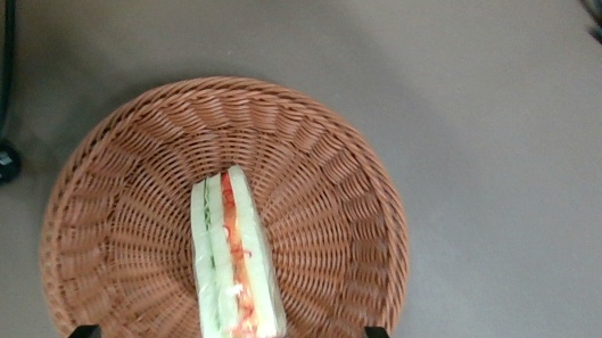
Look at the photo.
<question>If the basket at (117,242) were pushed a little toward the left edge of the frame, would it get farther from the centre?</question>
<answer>yes</answer>
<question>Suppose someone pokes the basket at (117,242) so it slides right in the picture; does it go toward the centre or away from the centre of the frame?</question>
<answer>toward the centre</answer>
